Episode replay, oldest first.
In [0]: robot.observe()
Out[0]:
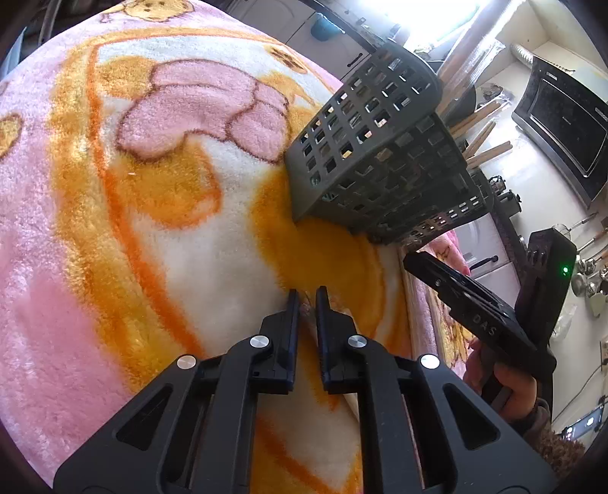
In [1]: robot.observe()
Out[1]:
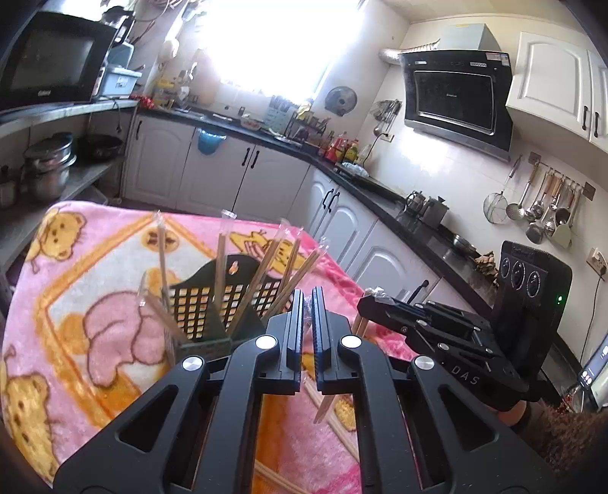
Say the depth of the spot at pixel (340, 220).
I'd estimate 1187 mm.
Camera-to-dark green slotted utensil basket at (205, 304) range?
Looks like 268 mm.
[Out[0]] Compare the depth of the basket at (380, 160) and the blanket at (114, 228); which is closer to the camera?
The blanket is closer.
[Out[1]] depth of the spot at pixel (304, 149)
1665 mm, roughly.
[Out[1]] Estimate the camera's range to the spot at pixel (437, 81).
It's 1019 mm away.
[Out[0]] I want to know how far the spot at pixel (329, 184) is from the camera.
The camera is 130 mm from the spot at pixel (329, 184).
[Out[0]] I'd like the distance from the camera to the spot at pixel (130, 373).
59 mm, roughly.
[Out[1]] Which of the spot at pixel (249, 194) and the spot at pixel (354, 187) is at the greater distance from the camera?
The spot at pixel (249, 194) is further.
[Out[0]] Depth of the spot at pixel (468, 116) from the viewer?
158 mm or so.
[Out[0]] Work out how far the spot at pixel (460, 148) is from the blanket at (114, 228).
About 301 mm, straight-line.
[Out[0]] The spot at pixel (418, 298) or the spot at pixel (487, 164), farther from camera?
I'd go with the spot at pixel (487, 164).
